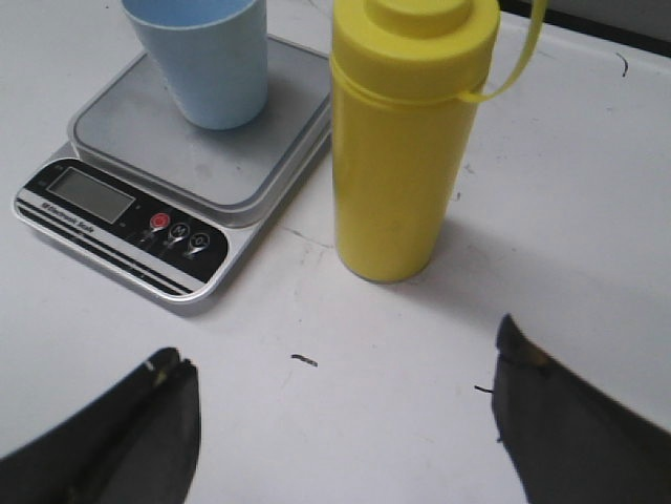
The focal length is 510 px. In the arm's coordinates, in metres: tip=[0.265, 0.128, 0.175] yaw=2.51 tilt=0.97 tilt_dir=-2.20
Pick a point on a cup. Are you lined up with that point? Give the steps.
Cup: pixel (206, 44)
Spot straight below the gripper: (346, 500)
Gap right in the image: about -0.066 m
Gap up in the image: about 0.188 m
Image right, in the arm's axes = (cos(yaw), sin(yaw)) = (cos(2.51), sin(2.51)) = (-0.807, 0.590)
Image up, in the arm's axes = (-sin(yaw), cos(yaw)) = (-0.590, -0.807)
Move = gap right * image right + gap up * image up = -0.066 * (-0.807, 0.590) + 0.188 * (-0.590, -0.807) = (-0.058, -0.191) m
Target = tip + move = (0.265, 0.128) + (-0.058, -0.191) = (0.207, -0.063) m
Distance to move = sqrt((-0.058)^2 + (-0.191)^2) = 0.200 m
Lined up (within 0.02 m)? 0.200 >= 0.02, so no
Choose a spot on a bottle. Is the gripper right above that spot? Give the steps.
Bottle: pixel (411, 60)
Spot straight below the gripper: (346, 500)
Gap right in the image: about 0.025 m
Gap up in the image: about 0.110 m
Image right, in the arm's axes = (cos(yaw), sin(yaw)) = (cos(2.51), sin(2.51)) = (-0.807, 0.590)
Image up, in the arm's axes = (-sin(yaw), cos(yaw)) = (-0.590, -0.807)
Move = gap right * image right + gap up * image up = 0.025 * (-0.807, 0.590) + 0.110 * (-0.590, -0.807) = (-0.085, -0.074) m
Target = tip + move = (0.265, 0.128) + (-0.085, -0.074) = (0.180, 0.054) m
Distance to move = sqrt((-0.085)^2 + (-0.074)^2) = 0.113 m
Lined up (within 0.02 m)? 0.113 >= 0.02, so no
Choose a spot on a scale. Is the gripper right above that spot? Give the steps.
Scale: pixel (159, 198)
Spot straight below the gripper: (346, 500)
Gap right in the image: about -0.111 m
Gap up in the image: about 0.164 m
Image right, in the arm's axes = (cos(yaw), sin(yaw)) = (cos(2.51), sin(2.51)) = (-0.807, 0.590)
Image up, in the arm's axes = (-sin(yaw), cos(yaw)) = (-0.590, -0.807)
Move = gap right * image right + gap up * image up = -0.111 * (-0.807, 0.590) + 0.164 * (-0.590, -0.807) = (-0.007, -0.198) m
Target = tip + move = (0.265, 0.128) + (-0.007, -0.198) = (0.258, -0.070) m
Distance to move = sqrt((-0.007)^2 + (-0.198)^2) = 0.198 m
Lined up (within 0.02 m)? 0.198 >= 0.02, so no
